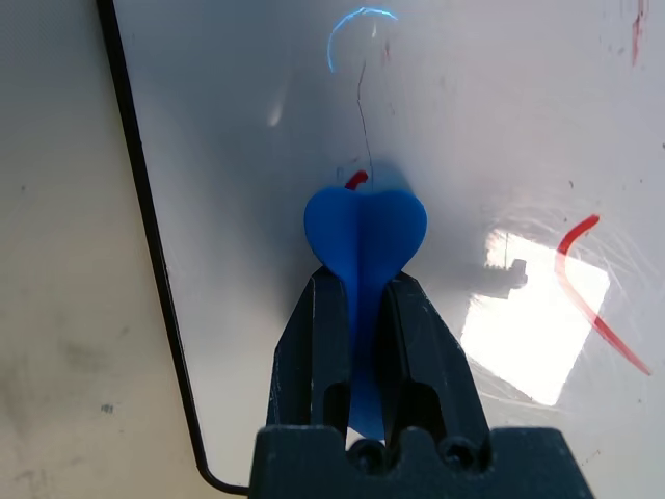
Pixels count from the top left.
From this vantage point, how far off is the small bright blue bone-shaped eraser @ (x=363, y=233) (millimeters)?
About 111 mm

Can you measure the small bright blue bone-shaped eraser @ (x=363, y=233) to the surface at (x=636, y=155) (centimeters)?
About 8.1 cm

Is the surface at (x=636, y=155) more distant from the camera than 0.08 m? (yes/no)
Yes

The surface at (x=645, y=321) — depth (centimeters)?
About 13.2 cm

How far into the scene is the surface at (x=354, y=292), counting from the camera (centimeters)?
About 10.9 cm

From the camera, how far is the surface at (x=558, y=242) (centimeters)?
About 12.6 cm

